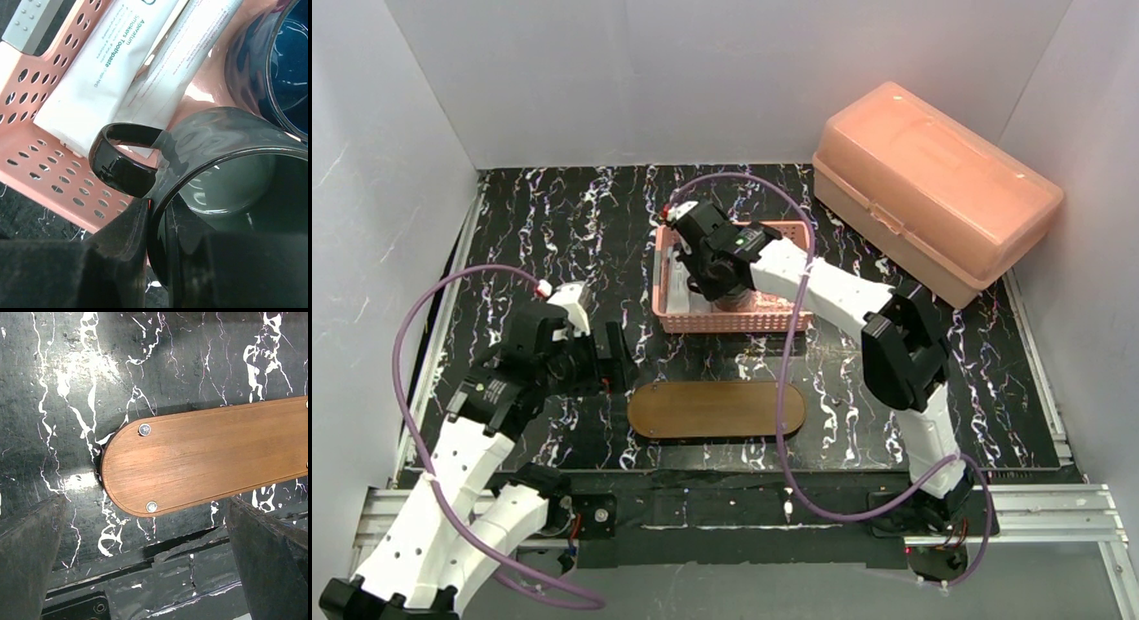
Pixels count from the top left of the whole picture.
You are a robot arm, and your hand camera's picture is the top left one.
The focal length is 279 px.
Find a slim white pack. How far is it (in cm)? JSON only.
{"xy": [190, 52], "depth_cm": 19.3}
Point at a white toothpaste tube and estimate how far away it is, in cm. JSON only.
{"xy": [107, 83], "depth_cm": 18.5}
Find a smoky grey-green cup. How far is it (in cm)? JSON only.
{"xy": [247, 173], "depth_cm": 16.5}
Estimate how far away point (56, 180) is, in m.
0.18
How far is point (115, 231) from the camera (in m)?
0.09
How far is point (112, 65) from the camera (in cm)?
18.0
